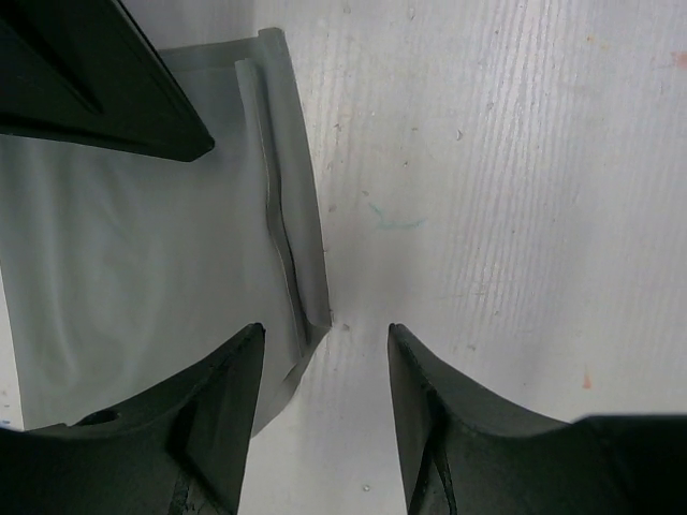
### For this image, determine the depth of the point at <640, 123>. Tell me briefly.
Its depth is about 0.156 meters.

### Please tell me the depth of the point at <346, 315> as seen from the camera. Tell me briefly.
That's 0.189 meters.

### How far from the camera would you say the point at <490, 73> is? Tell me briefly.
Depth: 0.159 meters.

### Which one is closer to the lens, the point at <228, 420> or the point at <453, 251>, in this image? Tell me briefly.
That's the point at <228, 420>.

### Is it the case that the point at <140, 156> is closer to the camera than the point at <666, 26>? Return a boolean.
false

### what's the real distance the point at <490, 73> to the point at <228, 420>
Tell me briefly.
That's roughly 0.150 meters.

